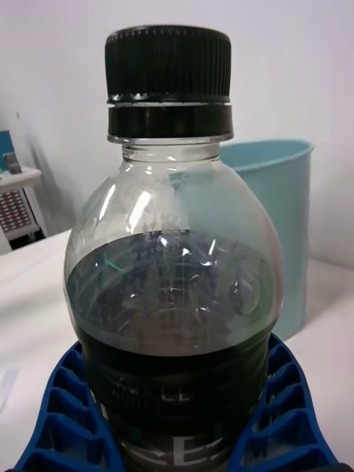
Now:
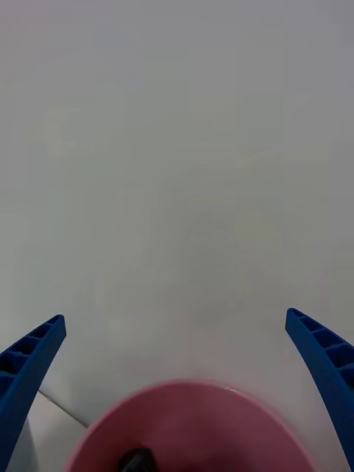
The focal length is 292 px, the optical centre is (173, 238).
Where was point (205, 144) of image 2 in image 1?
out of view
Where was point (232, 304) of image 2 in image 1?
out of view
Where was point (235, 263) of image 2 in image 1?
out of view
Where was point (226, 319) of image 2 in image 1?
out of view
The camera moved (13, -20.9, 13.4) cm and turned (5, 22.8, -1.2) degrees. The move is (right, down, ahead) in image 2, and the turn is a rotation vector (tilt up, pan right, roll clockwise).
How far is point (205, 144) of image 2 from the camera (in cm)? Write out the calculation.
In image 1: out of view, so can't triangulate
Depth by eye: about 19.7 cm
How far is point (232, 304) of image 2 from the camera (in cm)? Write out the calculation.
In image 1: out of view, so can't triangulate
Depth by eye: about 22.8 cm
